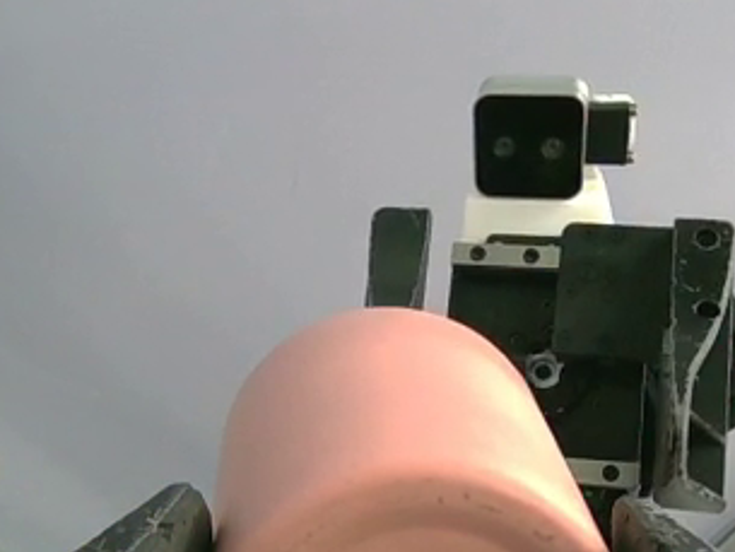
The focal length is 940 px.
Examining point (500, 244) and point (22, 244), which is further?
point (22, 244)

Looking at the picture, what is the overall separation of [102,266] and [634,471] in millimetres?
562

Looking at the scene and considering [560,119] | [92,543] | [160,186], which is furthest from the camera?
[160,186]

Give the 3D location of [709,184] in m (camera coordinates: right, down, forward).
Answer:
(0.262, -0.070, 0.716)

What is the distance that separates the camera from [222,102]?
73.8 centimetres

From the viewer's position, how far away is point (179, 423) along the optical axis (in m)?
0.816

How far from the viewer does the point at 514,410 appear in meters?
0.147

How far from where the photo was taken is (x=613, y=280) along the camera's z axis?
332 mm

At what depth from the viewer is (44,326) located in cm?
80.2

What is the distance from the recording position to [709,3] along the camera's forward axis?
683 millimetres

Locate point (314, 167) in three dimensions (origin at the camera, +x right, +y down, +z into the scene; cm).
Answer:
(-4.0, -8.1, 74.4)

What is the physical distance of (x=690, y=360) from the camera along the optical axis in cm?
27.7

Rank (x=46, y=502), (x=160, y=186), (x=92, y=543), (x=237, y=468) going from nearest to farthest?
(x=92, y=543), (x=237, y=468), (x=160, y=186), (x=46, y=502)

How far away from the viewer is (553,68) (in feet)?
2.318

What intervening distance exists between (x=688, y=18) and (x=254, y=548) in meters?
0.661

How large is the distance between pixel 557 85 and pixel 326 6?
393mm

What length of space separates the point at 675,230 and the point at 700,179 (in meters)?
0.424

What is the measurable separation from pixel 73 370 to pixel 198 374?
10.8 centimetres

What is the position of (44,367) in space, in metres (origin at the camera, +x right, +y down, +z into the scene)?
(-0.273, 0.079, 0.813)

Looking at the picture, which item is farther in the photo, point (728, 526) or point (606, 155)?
point (728, 526)

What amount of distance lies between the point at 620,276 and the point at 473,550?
234 mm

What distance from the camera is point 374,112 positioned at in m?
0.729
